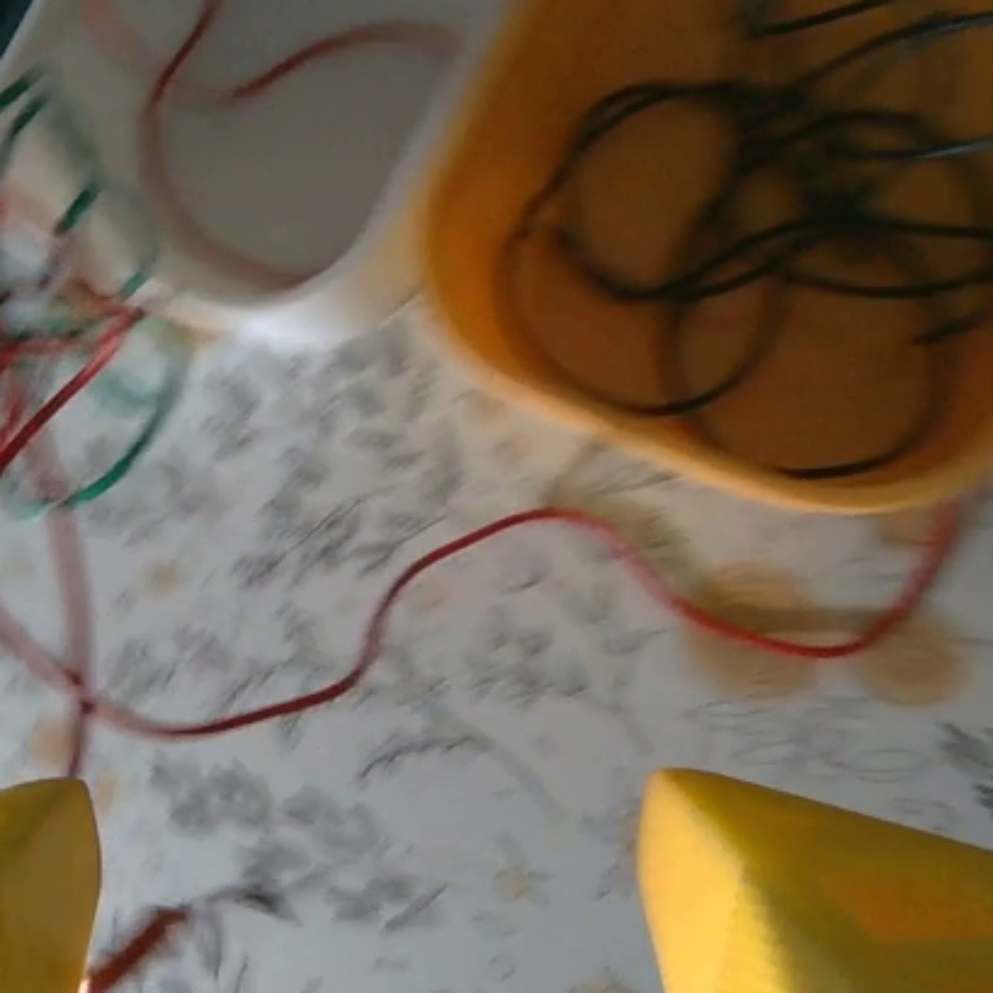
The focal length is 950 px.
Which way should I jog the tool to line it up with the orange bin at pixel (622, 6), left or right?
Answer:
right
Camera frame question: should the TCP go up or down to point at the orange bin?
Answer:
up
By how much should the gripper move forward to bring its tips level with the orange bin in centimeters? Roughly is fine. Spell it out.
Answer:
twenty-nine centimetres
